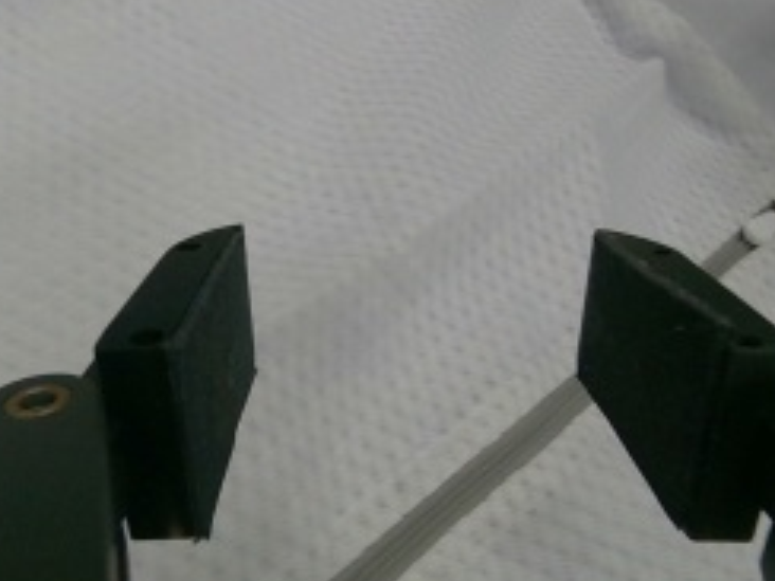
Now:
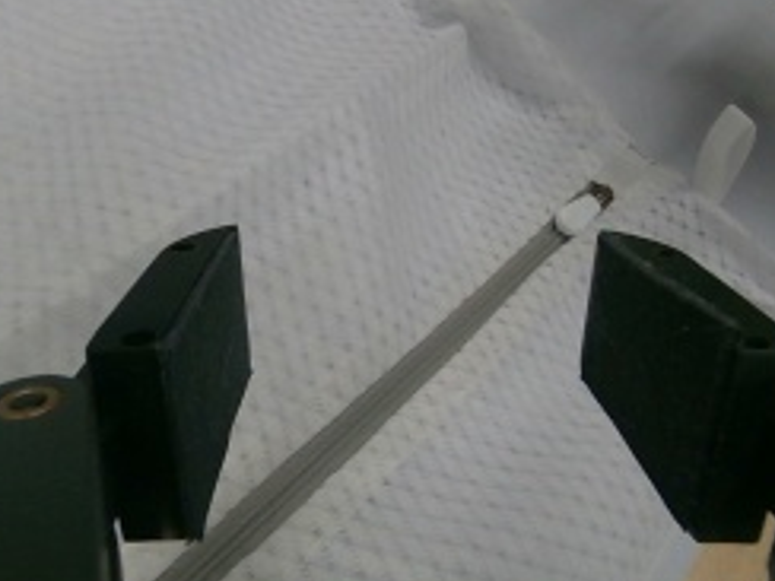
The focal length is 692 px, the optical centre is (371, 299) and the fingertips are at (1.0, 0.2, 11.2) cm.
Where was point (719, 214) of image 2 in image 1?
out of view
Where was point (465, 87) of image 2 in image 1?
[660, 113]
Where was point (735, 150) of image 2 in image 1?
out of view
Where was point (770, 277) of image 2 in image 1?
out of view
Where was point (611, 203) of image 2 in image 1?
out of view
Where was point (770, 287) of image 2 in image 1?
out of view
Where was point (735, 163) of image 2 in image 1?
out of view
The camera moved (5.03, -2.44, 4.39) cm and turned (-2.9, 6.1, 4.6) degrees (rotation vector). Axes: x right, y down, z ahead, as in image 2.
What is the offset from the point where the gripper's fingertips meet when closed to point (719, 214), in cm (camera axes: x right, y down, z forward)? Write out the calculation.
Same point in image 1: out of view, so can't triangulate
Depth by eye ≈ 24.0 cm
Right of the camera = (x - centre x) × depth / focal length = (719 - 371) × 24.0 / 692 = 12.1 cm
Down from the camera = (y - centre y) × depth / focal length = (214 - 299) × 24.0 / 692 = -2.9 cm
From the fingertips = (right, down, depth) - fingertips = (12.1, -2.9, 24.0) - (1.0, 0.2, 11.2) = (11.1, -3.1, 12.8) cm
Between the fingers? no
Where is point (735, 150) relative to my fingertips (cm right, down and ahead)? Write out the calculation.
Same point in image 1: out of view, so can't triangulate
Depth by eye ≈ 23.0 cm
Right of the camera = (x - centre x) × depth / focal length = (735 - 371) × 23.0 / 692 = 12.1 cm
Down from the camera = (y - centre y) × depth / focal length = (150 - 299) × 23.0 / 692 = -5.0 cm
From the fingertips = (right, down, depth) - fingertips = (12.1, -5.0, 23.0) - (1.0, 0.2, 11.2) = (11.1, -5.2, 11.8) cm
Between the fingers? no
